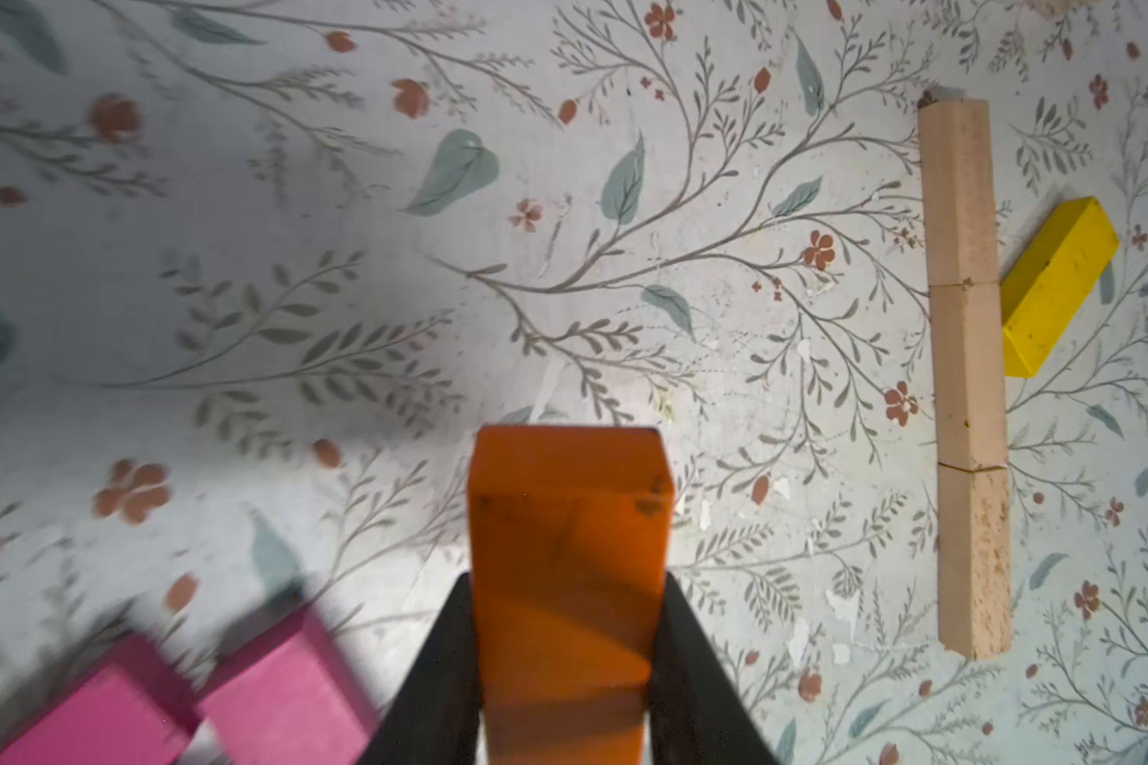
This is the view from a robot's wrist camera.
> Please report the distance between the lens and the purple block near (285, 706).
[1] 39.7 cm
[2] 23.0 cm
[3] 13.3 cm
3
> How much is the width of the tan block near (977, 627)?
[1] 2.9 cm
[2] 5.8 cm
1
